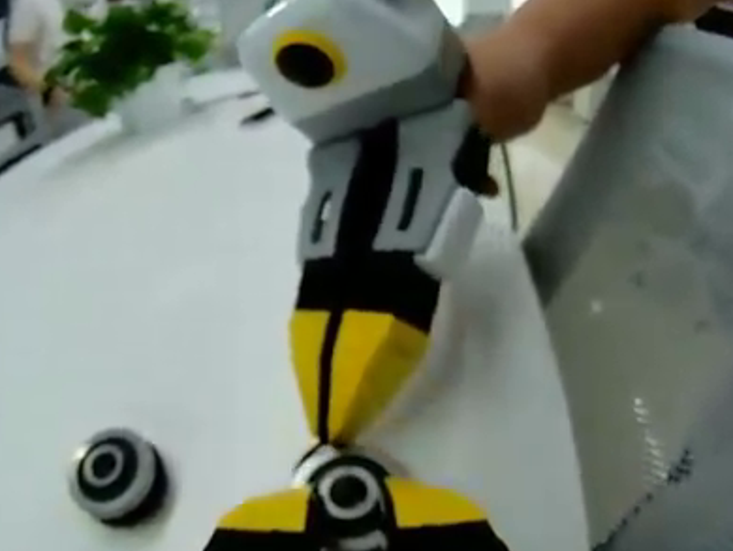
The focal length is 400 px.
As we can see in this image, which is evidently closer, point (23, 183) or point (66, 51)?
point (66, 51)

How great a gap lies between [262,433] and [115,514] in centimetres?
7.2

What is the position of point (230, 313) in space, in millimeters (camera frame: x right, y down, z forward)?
(-79, 21, 221)

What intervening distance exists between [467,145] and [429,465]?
4.77 inches

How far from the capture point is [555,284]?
25.5 cm

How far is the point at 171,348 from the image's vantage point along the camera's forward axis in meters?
0.198

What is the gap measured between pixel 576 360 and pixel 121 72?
81.1 centimetres

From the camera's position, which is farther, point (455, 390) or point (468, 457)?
point (455, 390)

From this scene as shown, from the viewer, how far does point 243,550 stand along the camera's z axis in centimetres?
7.0

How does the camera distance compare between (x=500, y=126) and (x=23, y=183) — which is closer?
(x=500, y=126)

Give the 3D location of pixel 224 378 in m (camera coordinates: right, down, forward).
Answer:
(-0.069, 0.050, 0.181)

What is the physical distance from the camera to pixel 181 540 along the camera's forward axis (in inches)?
4.47

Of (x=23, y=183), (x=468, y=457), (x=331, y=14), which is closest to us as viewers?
(x=331, y=14)

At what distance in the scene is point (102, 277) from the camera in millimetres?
261

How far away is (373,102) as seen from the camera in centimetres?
14.5

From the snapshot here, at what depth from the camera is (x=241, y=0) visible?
3.662m

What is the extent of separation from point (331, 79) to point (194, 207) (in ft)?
0.848

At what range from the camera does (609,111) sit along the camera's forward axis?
212 millimetres

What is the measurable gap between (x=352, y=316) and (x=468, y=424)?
72 mm

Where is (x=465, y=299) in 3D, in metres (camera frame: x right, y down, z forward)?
(0.056, 0.013, 0.223)

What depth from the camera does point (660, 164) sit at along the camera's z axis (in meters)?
0.180

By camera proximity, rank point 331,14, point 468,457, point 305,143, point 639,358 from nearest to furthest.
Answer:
point 331,14, point 468,457, point 639,358, point 305,143

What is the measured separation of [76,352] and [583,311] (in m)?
0.316
